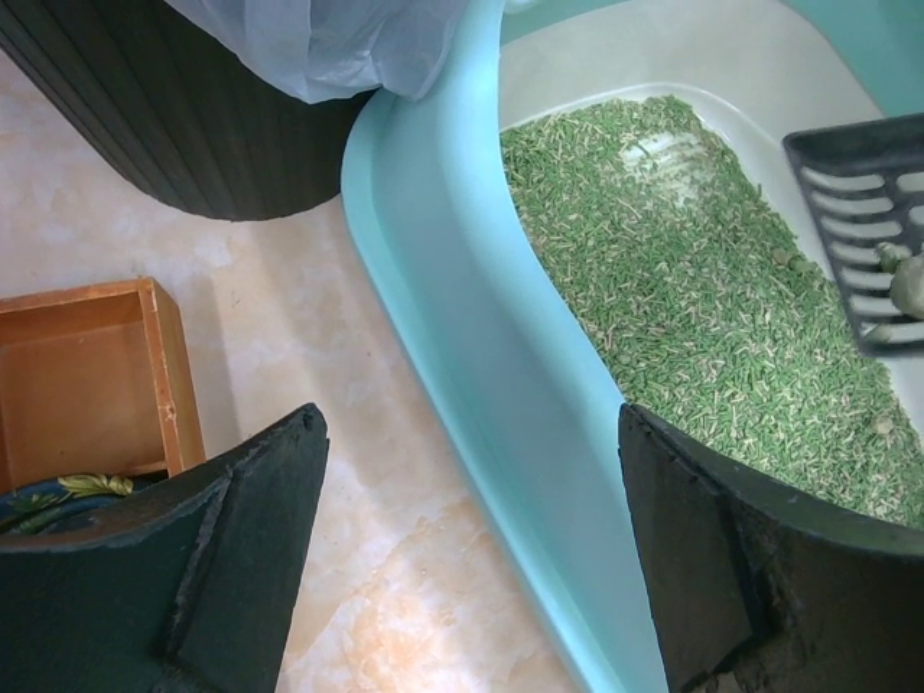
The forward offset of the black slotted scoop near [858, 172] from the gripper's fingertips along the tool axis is 0.123 meters.
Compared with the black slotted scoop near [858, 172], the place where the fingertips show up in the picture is lower.
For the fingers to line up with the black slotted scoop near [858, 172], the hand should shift 0.158 meters to the right.
